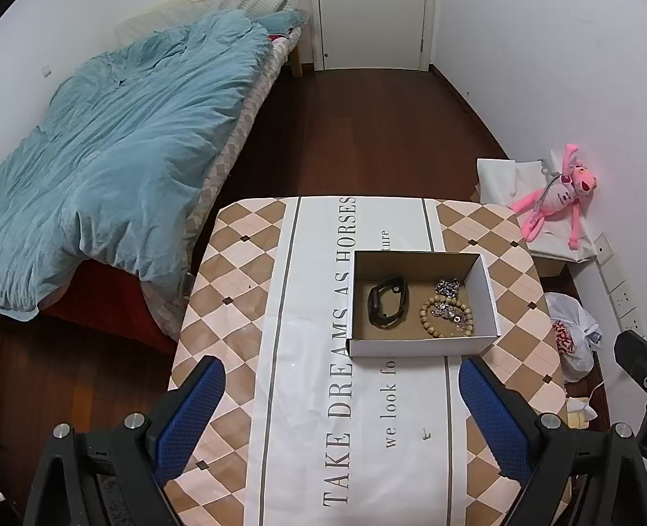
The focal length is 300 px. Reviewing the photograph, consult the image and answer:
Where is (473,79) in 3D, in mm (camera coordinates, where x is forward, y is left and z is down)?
(1346, -862, -1089)

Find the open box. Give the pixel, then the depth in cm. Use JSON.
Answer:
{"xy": [423, 346], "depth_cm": 32.0}

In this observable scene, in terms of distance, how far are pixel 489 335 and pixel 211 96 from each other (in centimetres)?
78.4

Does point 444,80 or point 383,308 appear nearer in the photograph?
point 383,308

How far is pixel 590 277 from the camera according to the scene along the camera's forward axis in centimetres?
67.5

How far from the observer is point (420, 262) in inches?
15.21

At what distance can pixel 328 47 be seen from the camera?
1.895 metres

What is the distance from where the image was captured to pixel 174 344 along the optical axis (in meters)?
0.600

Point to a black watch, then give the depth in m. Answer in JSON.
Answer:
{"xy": [387, 302], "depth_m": 0.410}

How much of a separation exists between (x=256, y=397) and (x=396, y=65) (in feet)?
8.282

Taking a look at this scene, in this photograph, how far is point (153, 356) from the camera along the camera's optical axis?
851mm

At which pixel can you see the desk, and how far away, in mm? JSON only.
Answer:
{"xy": [318, 428], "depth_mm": 322}

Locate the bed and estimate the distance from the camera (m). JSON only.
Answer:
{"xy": [94, 176], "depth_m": 0.397}

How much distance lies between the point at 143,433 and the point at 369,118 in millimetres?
1740

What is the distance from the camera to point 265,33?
3.563 feet

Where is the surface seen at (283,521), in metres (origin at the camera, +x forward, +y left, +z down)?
(0.253, 0.054, 0.305)

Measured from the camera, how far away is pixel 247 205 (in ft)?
1.789

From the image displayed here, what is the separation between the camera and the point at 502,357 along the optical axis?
0.344 meters

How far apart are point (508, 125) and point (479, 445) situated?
4.536 ft

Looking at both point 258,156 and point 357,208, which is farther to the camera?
point 258,156

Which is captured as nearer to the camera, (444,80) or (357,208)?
(357,208)
